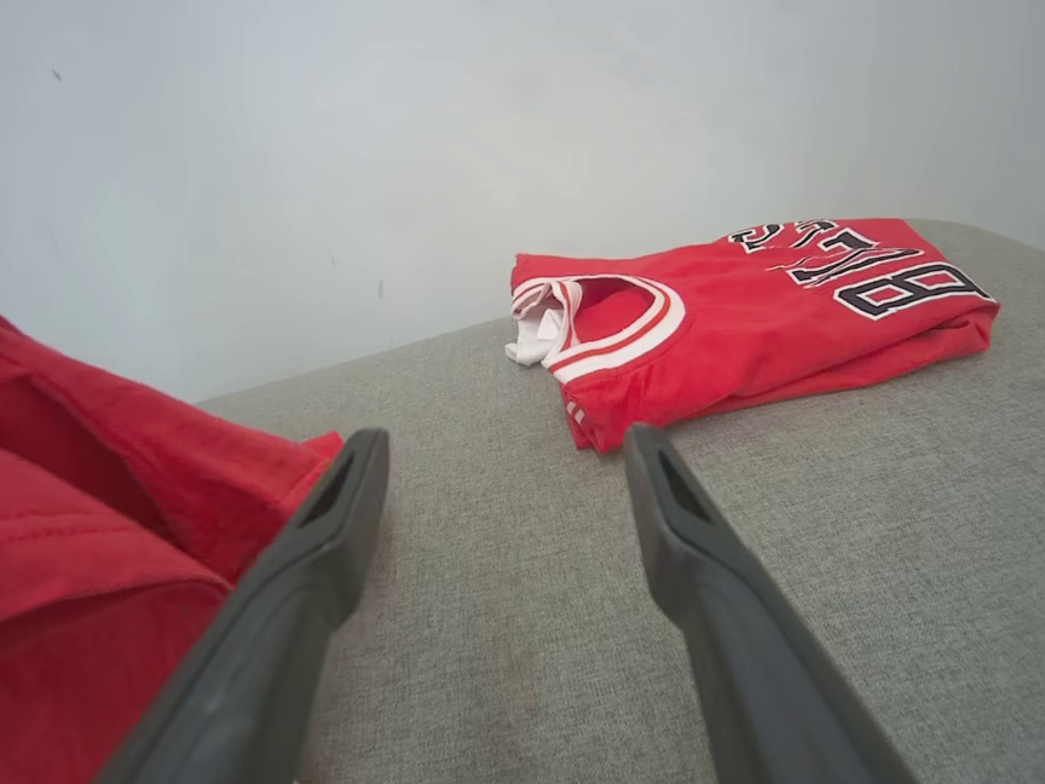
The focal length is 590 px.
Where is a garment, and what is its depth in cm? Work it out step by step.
Position in the image: (809, 306)
Opposite edges: (514, 359), (993, 299)
Size in the image = √((993 − 514)² + (359 − 299)²) = 483 px
Real size ≈ 22.2 cm
Distance = focal length × real size / size in the image = 590 × 22.2 / 483 = 27.1 cm
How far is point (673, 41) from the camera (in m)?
0.469
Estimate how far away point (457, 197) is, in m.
0.512
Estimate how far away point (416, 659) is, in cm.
18.7
